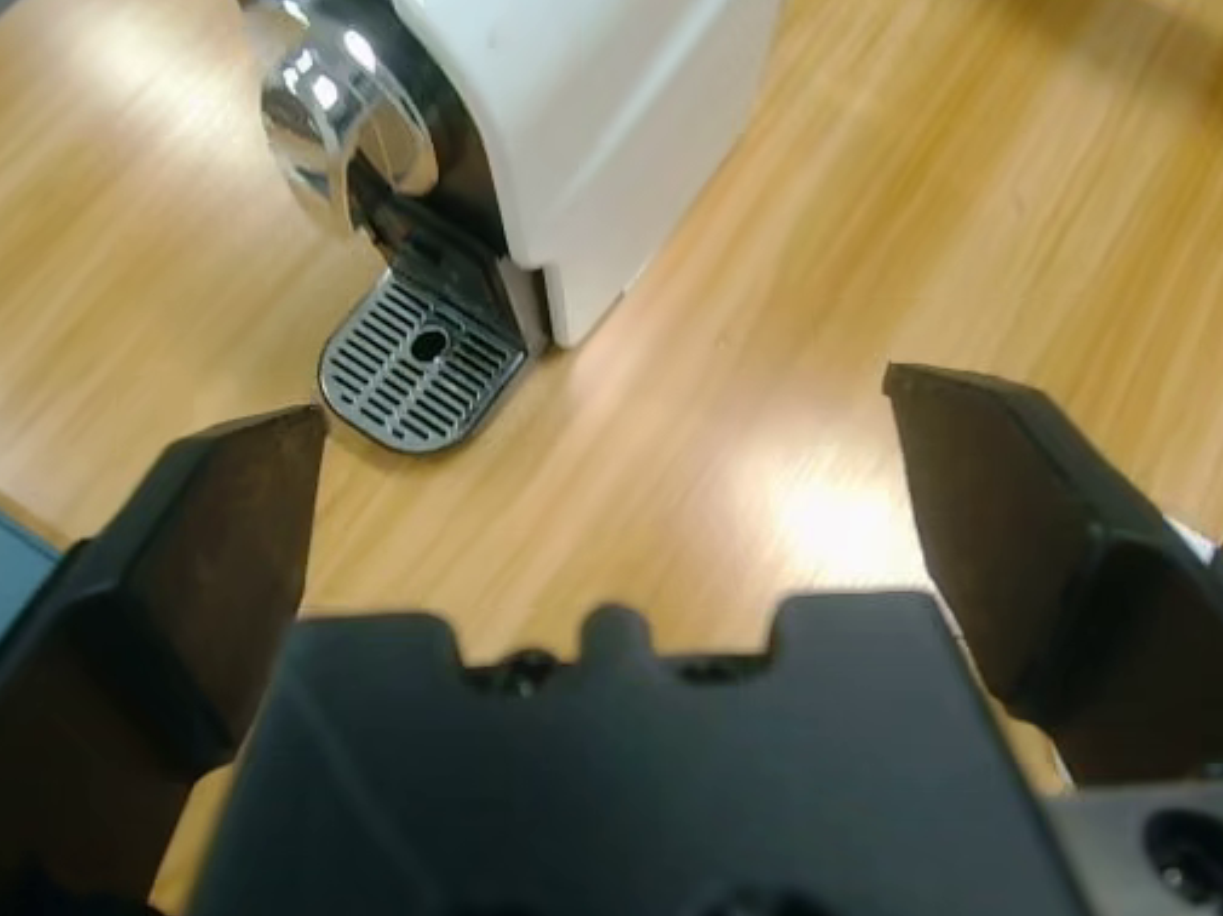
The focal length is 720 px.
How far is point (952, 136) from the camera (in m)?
0.410
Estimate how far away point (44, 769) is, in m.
0.066
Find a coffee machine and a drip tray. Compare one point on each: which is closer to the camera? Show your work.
Coffee machine: pixel (514, 27), depth: about 18.6 cm
Drip tray: pixel (412, 371), depth: about 34.5 cm
Comparison: 18.6 < 34.5
Closer to the camera: coffee machine
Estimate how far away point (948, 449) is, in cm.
10.3
